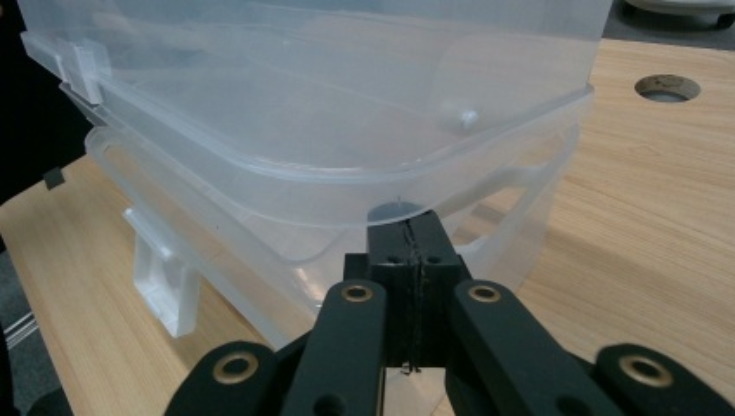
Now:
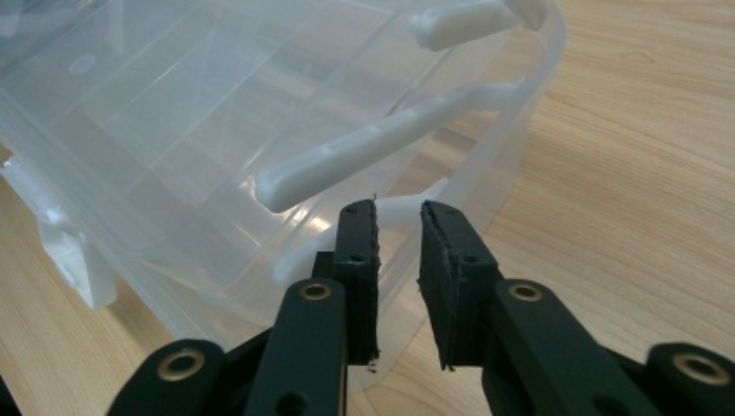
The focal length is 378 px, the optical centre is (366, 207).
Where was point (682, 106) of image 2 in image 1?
[688, 193]
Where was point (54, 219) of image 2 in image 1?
[167, 254]
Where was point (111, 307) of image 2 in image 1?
[173, 344]
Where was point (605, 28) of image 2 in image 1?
[615, 126]
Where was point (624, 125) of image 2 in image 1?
[637, 206]
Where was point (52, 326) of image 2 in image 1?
[119, 359]
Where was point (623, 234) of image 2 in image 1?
[643, 301]
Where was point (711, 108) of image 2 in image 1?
[714, 195]
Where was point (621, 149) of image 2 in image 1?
[636, 227]
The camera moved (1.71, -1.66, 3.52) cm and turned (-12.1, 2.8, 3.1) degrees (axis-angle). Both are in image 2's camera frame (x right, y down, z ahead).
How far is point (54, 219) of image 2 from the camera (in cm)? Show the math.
Match in image 1: (167, 254)
Lens distortion: small
Corrected for the turn = (167, 254) rotated by (12.1, -2.8, -3.1) degrees = (145, 185)
Disparity in x = 145 − 54 = 91 px
Pixels from centre = 145 − 366 = -221 px
Depth = (focal length × move right − pixels from centre × move ahead) / disparity = (378 × 1.71 − (-221) × 3.52) / 91 = (646.38 − (-777.92)) / 91 = 1424.3 / 91 = 15.7 cm
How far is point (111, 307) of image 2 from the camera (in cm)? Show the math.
Match in image 1: (173, 344)
Lens distortion: small
Corrected for the turn = (173, 344) rotated by (12.1, -2.8, -3.1) degrees = (166, 271)
Disparity in x = 166 − 111 = 55 px
Pixels from centre = 166 − 366 = -200 px
Depth = (focal length × move right − pixels from centre × move ahead) / disparity = (378 × 1.71 − (-200) × 3.52) / 55 = (646.38 − (-704)) / 55 = 1350.38 / 55 = 24.6 cm
